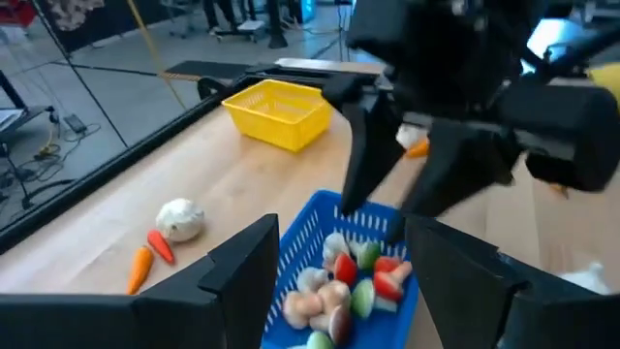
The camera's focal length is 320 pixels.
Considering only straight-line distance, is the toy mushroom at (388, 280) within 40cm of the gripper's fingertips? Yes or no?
yes
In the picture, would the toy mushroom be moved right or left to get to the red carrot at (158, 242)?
left
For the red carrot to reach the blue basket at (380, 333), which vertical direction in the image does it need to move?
down
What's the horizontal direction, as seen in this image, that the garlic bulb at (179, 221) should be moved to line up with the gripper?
right
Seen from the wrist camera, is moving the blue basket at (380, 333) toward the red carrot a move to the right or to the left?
left
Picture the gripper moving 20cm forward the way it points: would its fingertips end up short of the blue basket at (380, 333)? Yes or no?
no
